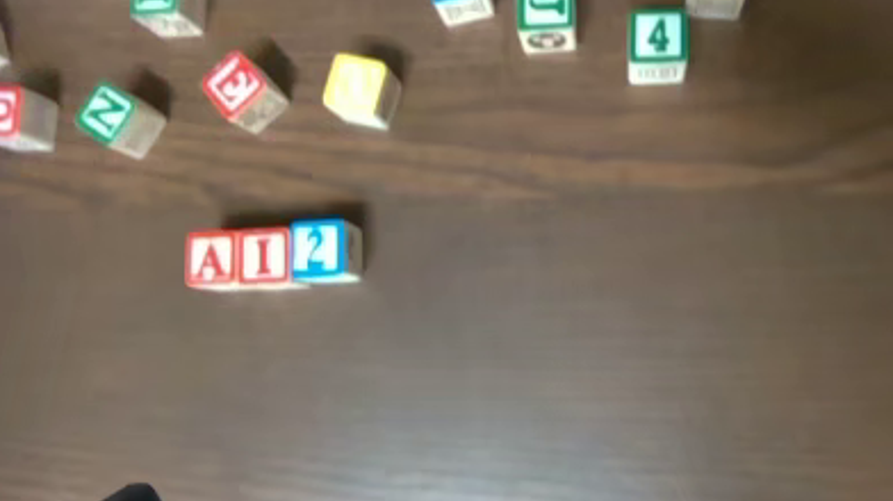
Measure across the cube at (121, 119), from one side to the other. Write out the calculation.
Real span ≈ 3.2 cm
Edge pixels: (108, 146), (133, 95)
Span in the image = √((133 − 108)² + (146 − 95)²) = 57 px
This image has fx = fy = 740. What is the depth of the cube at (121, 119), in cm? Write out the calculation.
Depth = focal length × real span / span in the image = 740 × 3.2 / 57 = 41.5 cm
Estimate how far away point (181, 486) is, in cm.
41.5
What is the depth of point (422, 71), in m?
0.429
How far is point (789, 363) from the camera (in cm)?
38.2
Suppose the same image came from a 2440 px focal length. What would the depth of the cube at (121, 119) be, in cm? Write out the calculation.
Depth = focal length × real span / span in the image = 2440 × 3.2 / 57 = 137.0 cm
